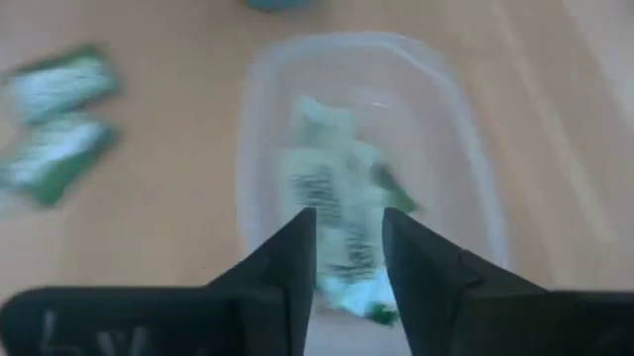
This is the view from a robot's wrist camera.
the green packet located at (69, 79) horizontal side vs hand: left
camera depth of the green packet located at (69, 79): 181 mm
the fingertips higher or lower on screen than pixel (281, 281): higher
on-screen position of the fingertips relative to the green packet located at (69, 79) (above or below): below
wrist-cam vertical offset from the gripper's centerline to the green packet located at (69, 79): 45 mm up
